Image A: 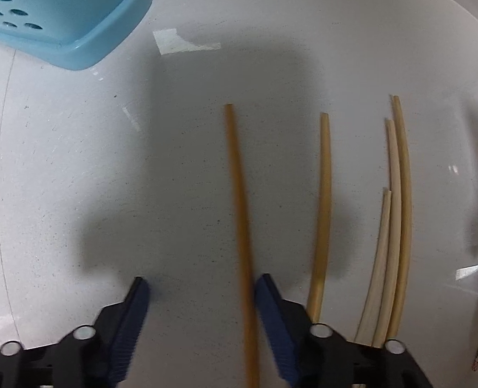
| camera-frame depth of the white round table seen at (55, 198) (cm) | 10 |
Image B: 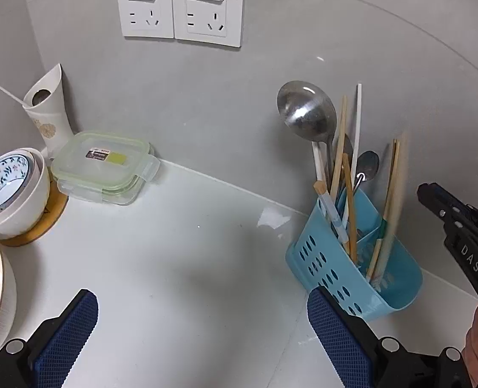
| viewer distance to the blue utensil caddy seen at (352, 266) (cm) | 25 |
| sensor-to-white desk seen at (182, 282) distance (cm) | 34 |
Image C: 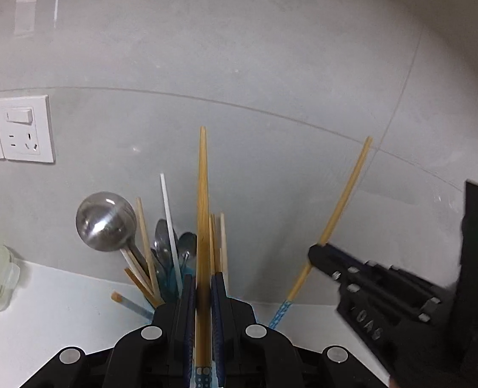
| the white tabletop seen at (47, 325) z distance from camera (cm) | 30 |
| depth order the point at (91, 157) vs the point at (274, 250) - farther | point at (274, 250) |
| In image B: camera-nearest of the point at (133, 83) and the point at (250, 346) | point at (250, 346) |
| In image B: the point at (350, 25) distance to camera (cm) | 21 |
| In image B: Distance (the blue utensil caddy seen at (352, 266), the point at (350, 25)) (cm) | 24 |
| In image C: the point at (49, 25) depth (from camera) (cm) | 17 |
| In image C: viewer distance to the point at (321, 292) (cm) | 46 |
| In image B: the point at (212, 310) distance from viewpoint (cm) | 32 |
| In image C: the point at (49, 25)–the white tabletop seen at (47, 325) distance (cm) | 43 |
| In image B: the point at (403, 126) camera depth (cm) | 26 |
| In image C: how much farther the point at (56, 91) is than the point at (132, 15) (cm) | 3 |
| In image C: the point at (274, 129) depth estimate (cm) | 27 |
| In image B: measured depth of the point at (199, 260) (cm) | 36 |
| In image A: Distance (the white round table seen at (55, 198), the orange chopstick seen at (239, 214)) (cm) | 9 |
